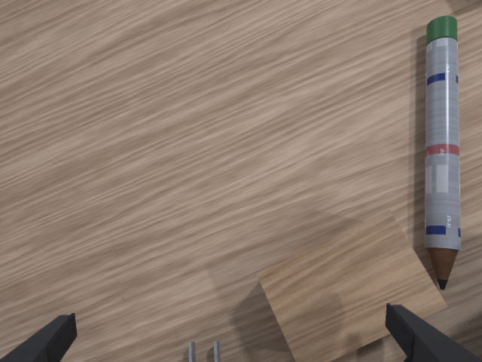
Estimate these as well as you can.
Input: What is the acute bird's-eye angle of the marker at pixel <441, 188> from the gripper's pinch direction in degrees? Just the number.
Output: 81
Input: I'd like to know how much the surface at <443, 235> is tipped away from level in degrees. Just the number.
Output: 13
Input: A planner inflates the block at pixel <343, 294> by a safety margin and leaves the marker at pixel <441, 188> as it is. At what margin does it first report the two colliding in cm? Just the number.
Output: 1.0
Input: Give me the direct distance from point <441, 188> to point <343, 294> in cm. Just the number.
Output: 7.5
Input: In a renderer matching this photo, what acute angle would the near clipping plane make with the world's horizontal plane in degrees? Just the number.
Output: 18
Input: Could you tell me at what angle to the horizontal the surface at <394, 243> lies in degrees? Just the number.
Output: 0
